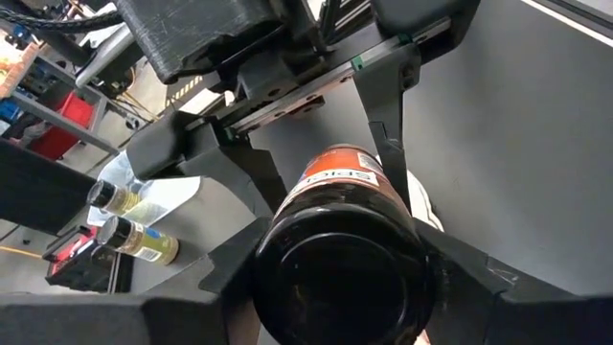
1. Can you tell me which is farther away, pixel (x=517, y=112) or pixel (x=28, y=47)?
pixel (x=28, y=47)
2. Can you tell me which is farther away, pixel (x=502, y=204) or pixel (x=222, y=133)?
pixel (x=502, y=204)
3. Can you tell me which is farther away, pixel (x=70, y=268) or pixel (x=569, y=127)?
pixel (x=70, y=268)
